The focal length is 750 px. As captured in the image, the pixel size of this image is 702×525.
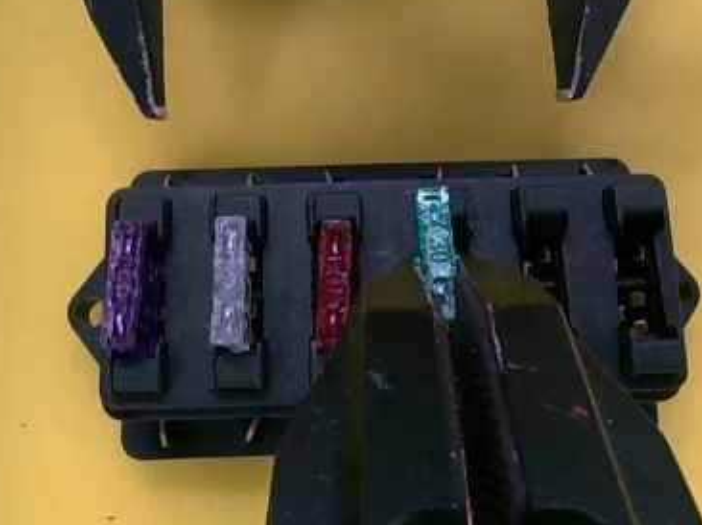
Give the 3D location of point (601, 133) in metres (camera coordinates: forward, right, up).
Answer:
(0.144, 0.049, 0.025)

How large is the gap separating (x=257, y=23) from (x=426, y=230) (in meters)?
0.066

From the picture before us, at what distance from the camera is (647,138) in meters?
0.144

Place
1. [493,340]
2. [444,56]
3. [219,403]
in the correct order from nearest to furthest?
[493,340] < [219,403] < [444,56]

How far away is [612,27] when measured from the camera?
0.400 feet

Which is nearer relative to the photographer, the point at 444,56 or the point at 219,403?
the point at 219,403

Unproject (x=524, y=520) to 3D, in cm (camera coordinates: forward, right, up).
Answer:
(5.9, 1.4, -2.0)

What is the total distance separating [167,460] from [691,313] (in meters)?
0.098

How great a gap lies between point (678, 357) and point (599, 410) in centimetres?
5.3

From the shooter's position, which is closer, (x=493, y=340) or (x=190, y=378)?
(x=493, y=340)

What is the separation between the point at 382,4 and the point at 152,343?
0.274ft

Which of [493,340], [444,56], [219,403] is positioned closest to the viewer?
[493,340]

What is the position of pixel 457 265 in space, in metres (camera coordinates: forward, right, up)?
(0.101, 0.014, 0.000)

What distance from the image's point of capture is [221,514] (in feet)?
0.441

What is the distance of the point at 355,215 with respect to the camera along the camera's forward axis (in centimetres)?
11.6

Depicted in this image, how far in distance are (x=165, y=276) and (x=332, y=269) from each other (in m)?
0.026

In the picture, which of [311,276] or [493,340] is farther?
[311,276]

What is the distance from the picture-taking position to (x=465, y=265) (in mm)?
99

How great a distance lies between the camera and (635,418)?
0.221 feet

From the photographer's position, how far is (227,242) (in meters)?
0.111

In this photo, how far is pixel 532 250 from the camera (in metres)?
0.118

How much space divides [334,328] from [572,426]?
0.165 ft

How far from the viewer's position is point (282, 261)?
11.7 centimetres
